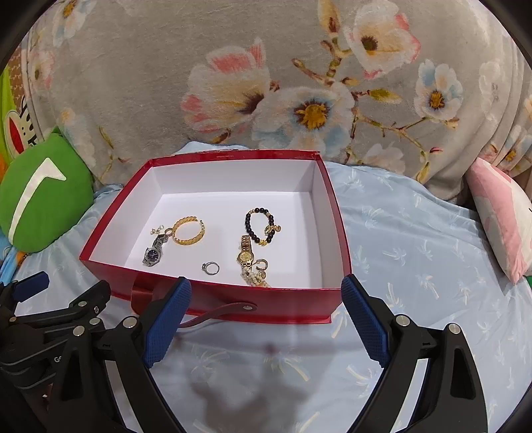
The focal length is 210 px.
the jewelry at (270,229) width (real) = 5.0 centimetres
spatial distance the jewelry at (270,229) to the blue sheet at (422,253) = 28.8 centimetres
